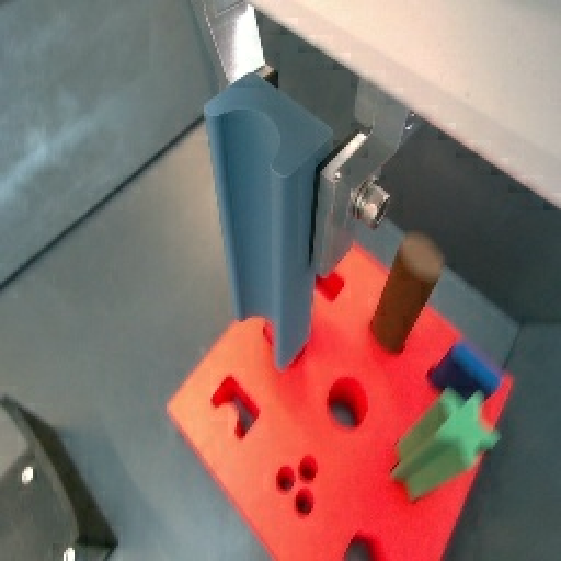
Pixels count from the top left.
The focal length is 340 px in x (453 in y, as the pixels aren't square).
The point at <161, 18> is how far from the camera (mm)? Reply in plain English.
The camera sees the point at <161, 18> at a depth of 514 mm.

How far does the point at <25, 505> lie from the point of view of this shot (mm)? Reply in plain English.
Looking through the camera, the point at <25, 505> is about 317 mm away.

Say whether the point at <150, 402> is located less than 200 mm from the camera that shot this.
no

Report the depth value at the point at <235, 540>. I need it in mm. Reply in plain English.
Seen from the camera, the point at <235, 540> lies at a depth of 310 mm.

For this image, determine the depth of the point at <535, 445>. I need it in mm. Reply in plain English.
In this image, the depth of the point at <535, 445> is roughly 300 mm.

